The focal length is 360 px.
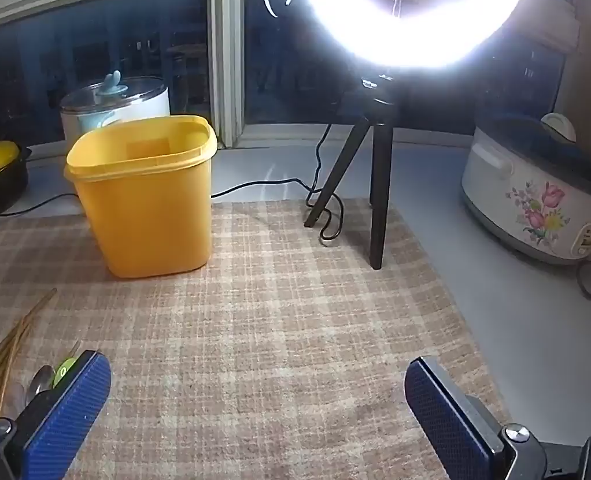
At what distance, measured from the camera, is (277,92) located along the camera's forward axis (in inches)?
25.61

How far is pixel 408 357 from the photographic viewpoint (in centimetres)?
30.6

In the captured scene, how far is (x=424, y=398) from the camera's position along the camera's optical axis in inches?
3.82

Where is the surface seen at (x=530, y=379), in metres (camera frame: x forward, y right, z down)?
(0.285, 0.245, 0.138)

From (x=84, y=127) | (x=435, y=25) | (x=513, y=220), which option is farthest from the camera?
(x=513, y=220)

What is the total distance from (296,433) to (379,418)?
0.068 metres

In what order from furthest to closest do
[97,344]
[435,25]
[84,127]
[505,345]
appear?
[84,127], [505,345], [97,344], [435,25]

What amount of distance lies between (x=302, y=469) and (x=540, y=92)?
101.1cm

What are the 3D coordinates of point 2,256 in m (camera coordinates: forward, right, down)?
(0.355, -0.388, 0.020)

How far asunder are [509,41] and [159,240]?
0.866m

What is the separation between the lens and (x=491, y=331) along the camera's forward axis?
335 mm

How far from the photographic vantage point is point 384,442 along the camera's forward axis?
23.9cm

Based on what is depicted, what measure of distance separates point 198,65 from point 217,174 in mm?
230

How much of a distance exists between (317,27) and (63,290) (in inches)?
23.66

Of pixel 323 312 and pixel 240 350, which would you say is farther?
pixel 323 312

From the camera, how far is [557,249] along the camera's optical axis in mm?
396

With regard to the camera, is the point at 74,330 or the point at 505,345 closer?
the point at 74,330

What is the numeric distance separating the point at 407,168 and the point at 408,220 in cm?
18.6

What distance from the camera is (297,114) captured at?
0.689m

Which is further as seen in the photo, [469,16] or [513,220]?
[513,220]

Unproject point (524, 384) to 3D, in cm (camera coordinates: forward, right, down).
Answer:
(28.1, 23.5, 14.0)

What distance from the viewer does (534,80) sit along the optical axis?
71.0 cm

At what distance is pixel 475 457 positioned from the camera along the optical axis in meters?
0.065
